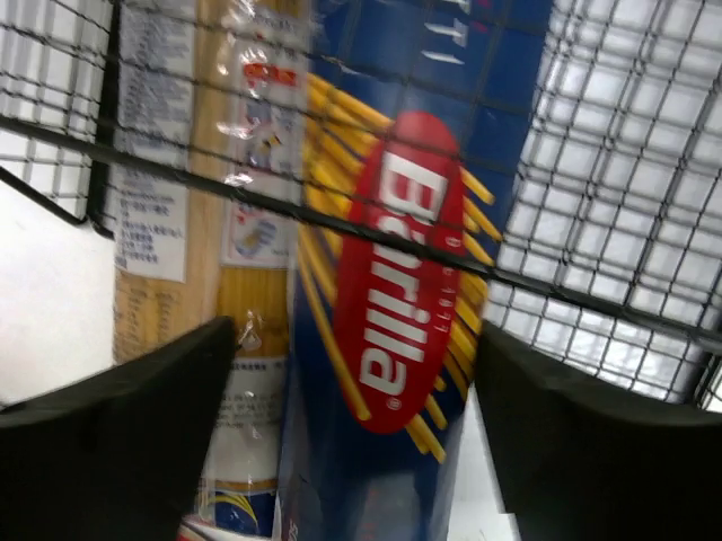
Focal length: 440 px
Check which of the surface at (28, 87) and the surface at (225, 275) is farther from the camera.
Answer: The surface at (28, 87)
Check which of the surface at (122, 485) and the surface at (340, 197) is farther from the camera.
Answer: The surface at (340, 197)
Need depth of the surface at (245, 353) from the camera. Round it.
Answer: ~16 cm
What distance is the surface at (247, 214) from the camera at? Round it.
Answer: ~14 cm
